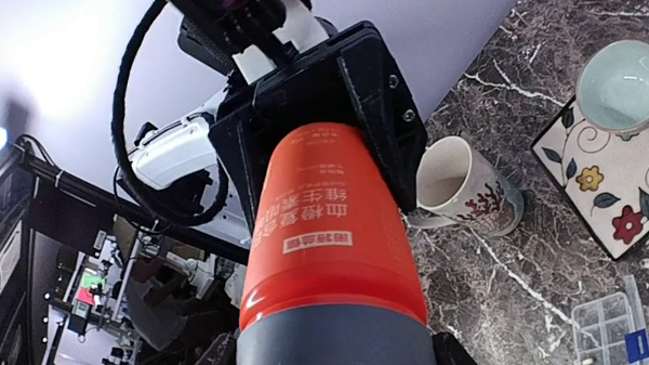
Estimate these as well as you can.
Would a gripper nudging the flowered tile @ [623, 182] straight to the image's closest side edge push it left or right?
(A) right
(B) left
(A) right

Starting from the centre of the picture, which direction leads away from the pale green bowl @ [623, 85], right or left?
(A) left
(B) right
(A) left

